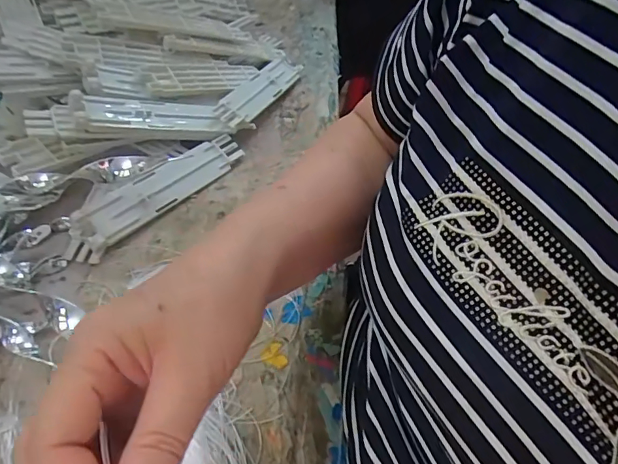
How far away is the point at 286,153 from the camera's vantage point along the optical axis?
1.687ft

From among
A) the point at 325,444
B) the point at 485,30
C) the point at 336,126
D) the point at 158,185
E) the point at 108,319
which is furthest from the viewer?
the point at 158,185

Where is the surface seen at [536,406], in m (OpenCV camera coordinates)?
(0.087, 0.067, 0.177)

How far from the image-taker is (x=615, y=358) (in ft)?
0.51

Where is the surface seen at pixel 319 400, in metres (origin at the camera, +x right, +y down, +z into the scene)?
(0.008, 0.119, 0.328)

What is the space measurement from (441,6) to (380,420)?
0.772 feet

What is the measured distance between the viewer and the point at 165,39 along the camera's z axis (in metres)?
0.52

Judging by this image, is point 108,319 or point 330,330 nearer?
point 108,319

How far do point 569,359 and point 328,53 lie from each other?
1.882 feet

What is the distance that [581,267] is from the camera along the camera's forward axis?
17.3 cm

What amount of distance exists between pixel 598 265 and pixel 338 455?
209 mm

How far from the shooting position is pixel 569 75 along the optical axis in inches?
7.14

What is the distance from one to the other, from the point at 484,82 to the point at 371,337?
0.17 m

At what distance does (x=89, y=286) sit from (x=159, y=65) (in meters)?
0.25

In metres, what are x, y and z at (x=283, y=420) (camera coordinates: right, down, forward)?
(-0.018, 0.128, 0.316)

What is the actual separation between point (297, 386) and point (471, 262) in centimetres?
18.1

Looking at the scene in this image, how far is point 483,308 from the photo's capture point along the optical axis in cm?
19.5

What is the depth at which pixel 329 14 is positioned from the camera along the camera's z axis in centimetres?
74.6

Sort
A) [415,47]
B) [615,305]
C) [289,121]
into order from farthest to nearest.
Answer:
1. [289,121]
2. [415,47]
3. [615,305]

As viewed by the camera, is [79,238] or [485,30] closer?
[485,30]

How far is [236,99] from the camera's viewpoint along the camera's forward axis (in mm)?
518

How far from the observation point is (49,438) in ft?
0.52

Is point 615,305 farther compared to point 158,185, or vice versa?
point 158,185
